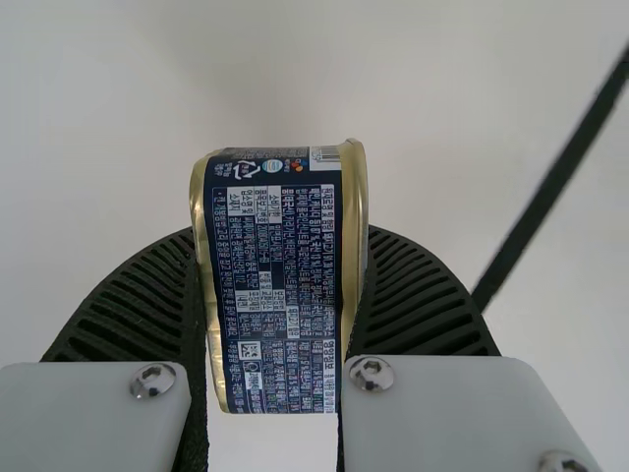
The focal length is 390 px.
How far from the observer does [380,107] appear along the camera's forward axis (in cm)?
28.0

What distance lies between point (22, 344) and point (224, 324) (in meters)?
0.229

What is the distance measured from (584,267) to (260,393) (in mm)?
305

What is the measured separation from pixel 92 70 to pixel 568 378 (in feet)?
1.391

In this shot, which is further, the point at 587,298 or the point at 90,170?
the point at 587,298

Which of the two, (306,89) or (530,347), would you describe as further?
(530,347)

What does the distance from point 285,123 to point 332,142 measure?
0.036m

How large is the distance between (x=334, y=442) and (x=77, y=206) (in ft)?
0.812

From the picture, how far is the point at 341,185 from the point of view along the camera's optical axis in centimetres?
9.7

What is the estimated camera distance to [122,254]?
260 mm

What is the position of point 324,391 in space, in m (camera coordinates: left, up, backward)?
(-0.003, -0.047, -0.115)

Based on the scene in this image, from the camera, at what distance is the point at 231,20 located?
26.3cm

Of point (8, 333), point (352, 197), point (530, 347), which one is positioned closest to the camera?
point (352, 197)

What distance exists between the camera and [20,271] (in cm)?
25.2

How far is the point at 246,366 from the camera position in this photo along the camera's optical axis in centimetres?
11.2

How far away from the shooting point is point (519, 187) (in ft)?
0.974

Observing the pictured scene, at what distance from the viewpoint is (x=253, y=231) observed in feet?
0.329

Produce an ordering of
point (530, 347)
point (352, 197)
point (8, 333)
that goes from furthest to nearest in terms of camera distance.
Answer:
point (530, 347) → point (8, 333) → point (352, 197)

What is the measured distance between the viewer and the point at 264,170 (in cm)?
9.8

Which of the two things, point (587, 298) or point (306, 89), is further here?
point (587, 298)

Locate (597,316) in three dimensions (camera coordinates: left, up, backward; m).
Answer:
(-0.231, -0.066, -0.313)

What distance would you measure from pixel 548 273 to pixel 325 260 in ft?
0.902

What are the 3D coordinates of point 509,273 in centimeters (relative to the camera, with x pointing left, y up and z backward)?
(-15.2, -3.0, -29.9)
